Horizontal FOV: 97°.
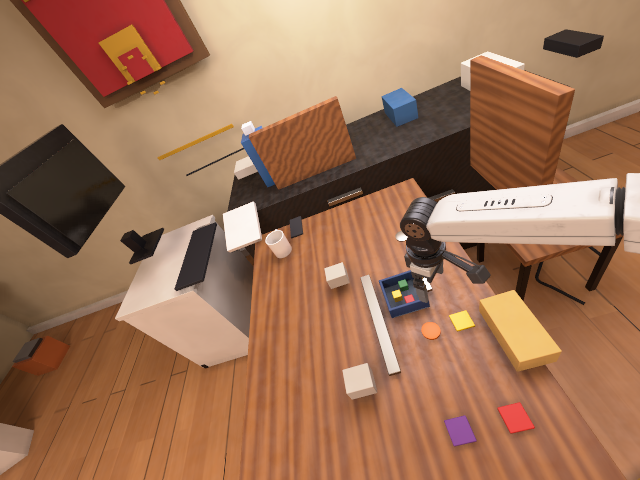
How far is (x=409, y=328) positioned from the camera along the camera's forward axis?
0.837m

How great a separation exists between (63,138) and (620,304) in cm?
275.0

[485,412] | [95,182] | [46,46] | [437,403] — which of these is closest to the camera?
[485,412]

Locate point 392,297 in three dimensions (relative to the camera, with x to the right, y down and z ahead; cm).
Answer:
(23.4, 18.6, 92.2)

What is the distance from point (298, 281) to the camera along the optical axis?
44.02 inches

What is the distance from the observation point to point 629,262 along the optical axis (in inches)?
57.78

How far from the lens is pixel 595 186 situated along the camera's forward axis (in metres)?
0.320

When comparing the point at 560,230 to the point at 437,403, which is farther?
the point at 437,403

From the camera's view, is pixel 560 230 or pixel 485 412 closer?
pixel 560 230

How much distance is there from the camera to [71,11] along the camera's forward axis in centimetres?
134.8

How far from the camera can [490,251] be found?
1788mm

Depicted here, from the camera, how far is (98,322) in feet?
9.037

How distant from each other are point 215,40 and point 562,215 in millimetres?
1863

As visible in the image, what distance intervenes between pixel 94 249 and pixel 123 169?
904mm

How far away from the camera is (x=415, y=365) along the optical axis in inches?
30.09

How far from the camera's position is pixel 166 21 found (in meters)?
1.413

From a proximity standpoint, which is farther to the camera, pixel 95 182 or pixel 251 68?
pixel 251 68

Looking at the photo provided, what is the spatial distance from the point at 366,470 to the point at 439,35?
6.931ft

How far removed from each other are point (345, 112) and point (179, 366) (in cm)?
212.6

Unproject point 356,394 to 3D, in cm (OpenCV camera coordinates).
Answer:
(9.2, 38.8, 71.7)

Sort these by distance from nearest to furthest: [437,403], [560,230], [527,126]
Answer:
[560,230], [437,403], [527,126]

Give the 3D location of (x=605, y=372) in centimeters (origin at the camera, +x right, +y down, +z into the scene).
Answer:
(121.5, 56.4, 121.6)

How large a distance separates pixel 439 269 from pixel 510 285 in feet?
4.237
